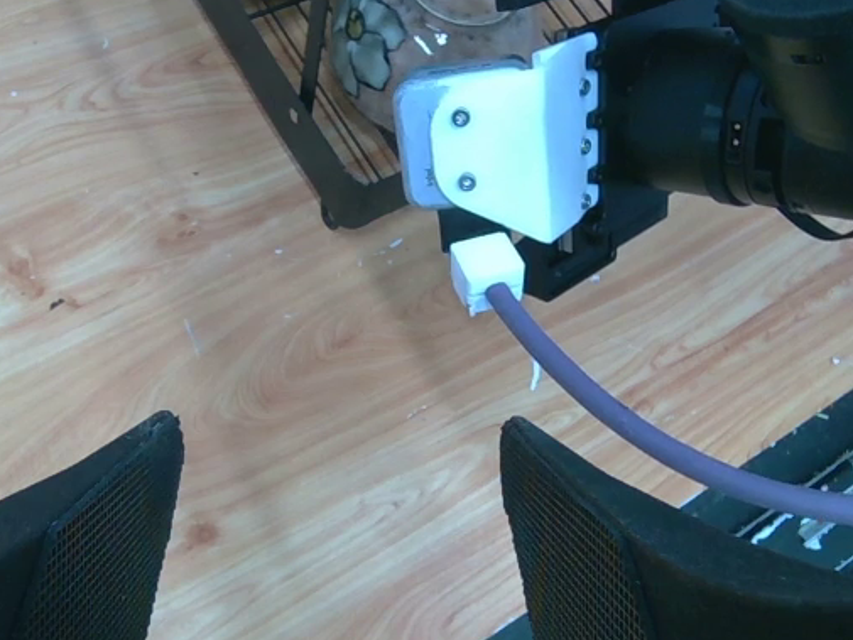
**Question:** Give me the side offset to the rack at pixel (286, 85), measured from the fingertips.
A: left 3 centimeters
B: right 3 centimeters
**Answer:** A: left 3 centimeters

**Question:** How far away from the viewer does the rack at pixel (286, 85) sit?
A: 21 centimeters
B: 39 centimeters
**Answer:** B: 39 centimeters

